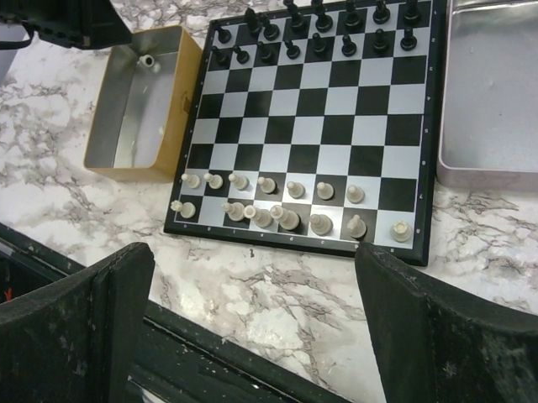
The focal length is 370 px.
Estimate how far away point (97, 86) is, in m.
0.551
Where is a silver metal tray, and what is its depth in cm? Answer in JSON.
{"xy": [529, 117], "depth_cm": 31.9}
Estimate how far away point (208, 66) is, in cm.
45.5
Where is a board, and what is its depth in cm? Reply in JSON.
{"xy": [313, 117], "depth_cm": 38.2}
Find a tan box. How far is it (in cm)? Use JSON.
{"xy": [140, 117], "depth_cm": 49.5}
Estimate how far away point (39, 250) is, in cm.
51.3
